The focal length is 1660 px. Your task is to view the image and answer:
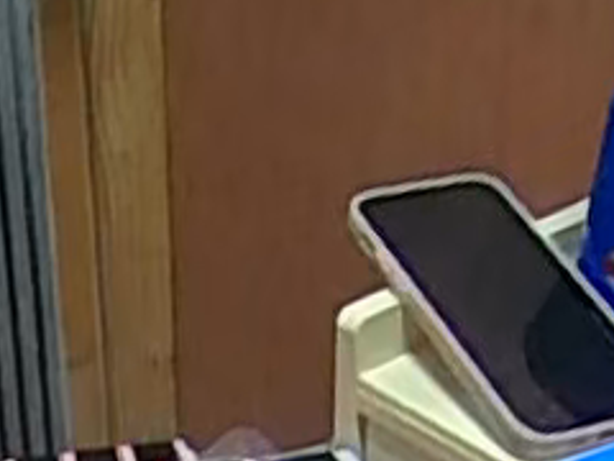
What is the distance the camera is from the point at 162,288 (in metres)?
1.50

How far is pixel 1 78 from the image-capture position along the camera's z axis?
144.3cm

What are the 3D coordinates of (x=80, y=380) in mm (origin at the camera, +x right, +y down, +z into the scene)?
(-215, 142, 1560)

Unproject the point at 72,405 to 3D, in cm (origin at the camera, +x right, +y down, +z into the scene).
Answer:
(-22.6, 16.9, 158.8)

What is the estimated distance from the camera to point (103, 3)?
4.604 feet

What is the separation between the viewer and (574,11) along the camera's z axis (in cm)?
115.1

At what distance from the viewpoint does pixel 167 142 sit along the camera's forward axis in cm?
137.5

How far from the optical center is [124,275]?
1.47 meters

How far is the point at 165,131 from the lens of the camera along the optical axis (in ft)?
4.50

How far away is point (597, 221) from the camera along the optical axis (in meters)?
0.69

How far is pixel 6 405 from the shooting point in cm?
180.4

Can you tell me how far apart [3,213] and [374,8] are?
1.485ft

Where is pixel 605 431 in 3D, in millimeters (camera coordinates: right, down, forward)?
(109, 73, 612)
